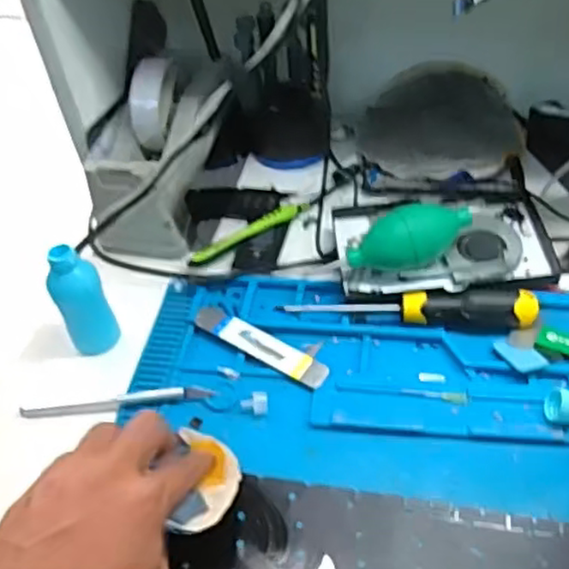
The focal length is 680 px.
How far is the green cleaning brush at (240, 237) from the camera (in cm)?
59.7
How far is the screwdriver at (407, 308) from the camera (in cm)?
52.7
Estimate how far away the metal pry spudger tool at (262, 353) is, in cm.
51.6
